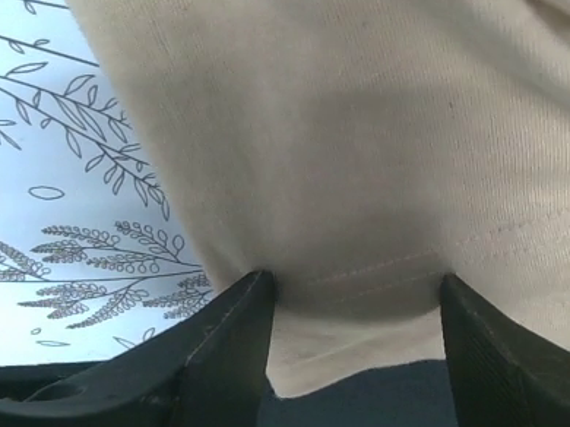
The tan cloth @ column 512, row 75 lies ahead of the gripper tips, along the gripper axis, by 1.1 cm.
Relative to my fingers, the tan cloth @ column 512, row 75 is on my right.
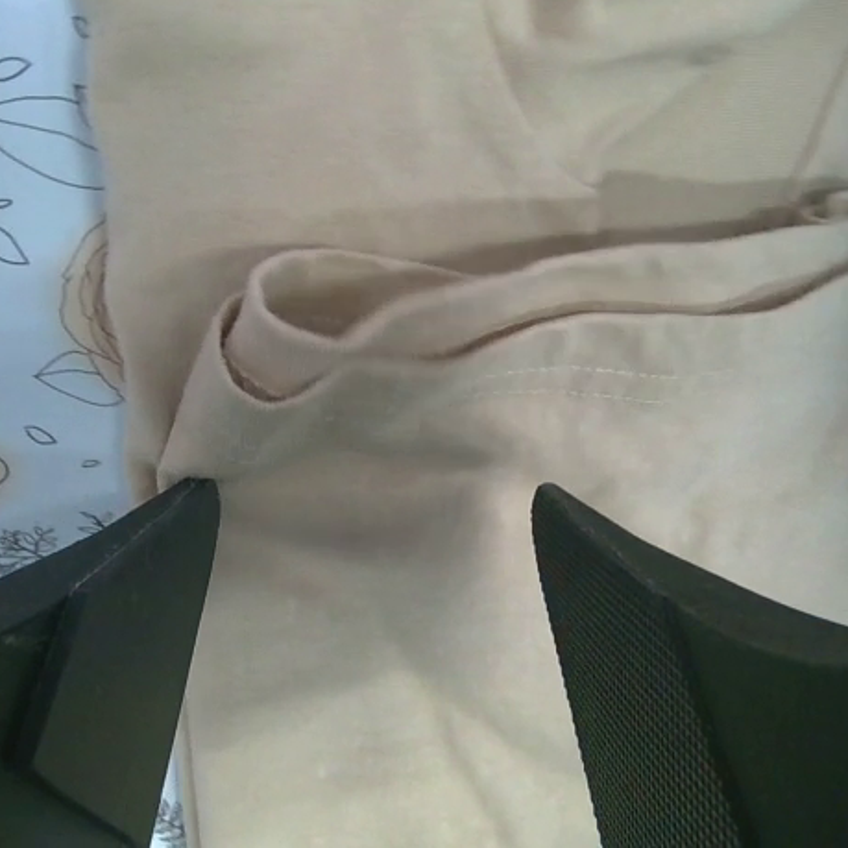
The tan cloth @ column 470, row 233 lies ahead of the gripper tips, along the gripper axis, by 4.1 cm.
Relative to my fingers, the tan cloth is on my right.
